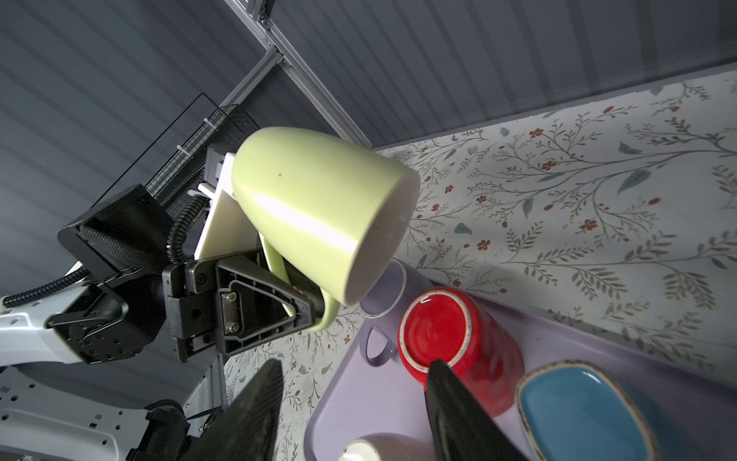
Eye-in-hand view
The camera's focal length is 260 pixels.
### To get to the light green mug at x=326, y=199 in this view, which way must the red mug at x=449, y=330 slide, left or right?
left

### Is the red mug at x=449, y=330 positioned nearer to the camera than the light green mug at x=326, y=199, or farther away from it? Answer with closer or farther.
farther

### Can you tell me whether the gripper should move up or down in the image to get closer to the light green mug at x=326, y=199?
up

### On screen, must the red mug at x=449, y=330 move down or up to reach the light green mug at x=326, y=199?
up

